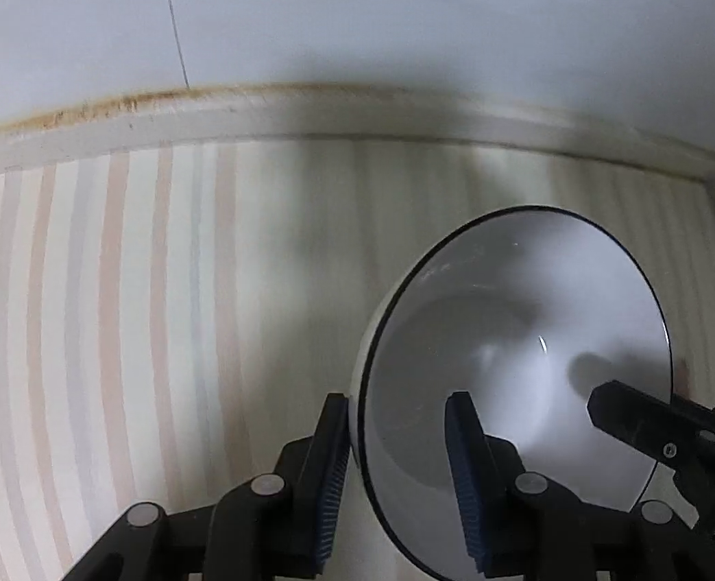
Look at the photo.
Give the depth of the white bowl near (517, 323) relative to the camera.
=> Approximately 167 millimetres.
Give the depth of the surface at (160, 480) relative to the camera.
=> Approximately 221 millimetres.
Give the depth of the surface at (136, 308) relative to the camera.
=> Approximately 238 millimetres.
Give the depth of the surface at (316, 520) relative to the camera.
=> Approximately 74 millimetres.
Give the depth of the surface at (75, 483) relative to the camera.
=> Approximately 207 millimetres.
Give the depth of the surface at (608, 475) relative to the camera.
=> Approximately 136 millimetres.
